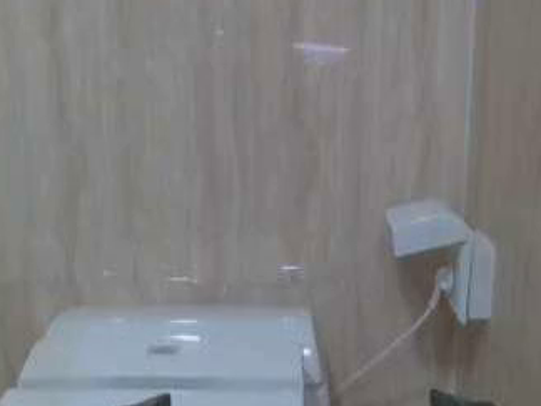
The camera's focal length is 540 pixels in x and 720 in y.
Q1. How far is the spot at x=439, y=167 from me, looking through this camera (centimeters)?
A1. ~92.0 centimeters

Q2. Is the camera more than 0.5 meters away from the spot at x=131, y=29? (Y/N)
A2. Y

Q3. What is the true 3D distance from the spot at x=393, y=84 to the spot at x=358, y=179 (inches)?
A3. ~5.2 inches

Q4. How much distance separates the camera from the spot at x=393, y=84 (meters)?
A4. ~0.904 meters

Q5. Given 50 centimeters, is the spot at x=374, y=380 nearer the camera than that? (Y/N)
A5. N

